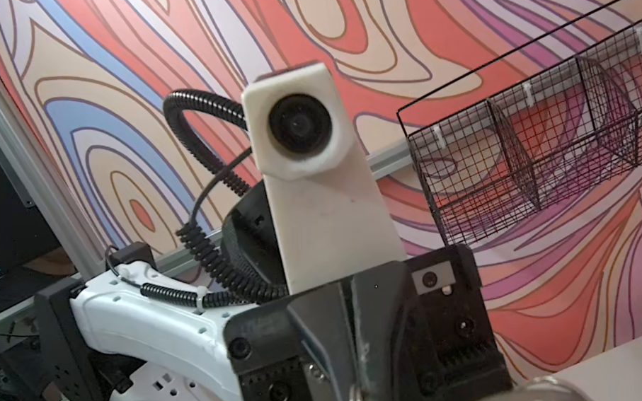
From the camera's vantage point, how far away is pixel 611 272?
2.133 ft

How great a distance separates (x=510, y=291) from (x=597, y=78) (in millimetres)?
313

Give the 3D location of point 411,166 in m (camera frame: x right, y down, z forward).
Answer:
(0.131, -0.043, 0.661)

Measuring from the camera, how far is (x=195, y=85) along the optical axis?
0.71m

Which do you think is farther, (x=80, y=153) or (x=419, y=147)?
(x=80, y=153)

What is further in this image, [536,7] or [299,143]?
[536,7]

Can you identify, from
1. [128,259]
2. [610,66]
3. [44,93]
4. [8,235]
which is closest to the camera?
[128,259]

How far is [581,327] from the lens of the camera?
0.67m

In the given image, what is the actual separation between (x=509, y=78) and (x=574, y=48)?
9.4 centimetres

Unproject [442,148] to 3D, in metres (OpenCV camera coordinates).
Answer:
(0.167, -0.065, 0.634)

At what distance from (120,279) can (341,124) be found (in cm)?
34.2

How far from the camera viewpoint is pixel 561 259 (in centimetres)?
66.2

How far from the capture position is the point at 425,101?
0.65 metres

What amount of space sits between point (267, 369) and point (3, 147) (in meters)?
0.72

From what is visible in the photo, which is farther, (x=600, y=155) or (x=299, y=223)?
(x=600, y=155)

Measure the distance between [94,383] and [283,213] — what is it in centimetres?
32.5

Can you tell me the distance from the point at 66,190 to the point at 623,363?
82.8 centimetres

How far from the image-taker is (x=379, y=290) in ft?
0.50

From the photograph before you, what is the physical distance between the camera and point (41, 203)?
770 millimetres

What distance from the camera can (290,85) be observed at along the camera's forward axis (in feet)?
0.55

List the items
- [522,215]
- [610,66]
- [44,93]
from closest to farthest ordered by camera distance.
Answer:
1. [610,66]
2. [522,215]
3. [44,93]

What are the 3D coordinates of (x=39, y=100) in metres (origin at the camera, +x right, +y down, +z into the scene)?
(-0.371, -0.123, 0.758)

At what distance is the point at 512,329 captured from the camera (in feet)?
2.28
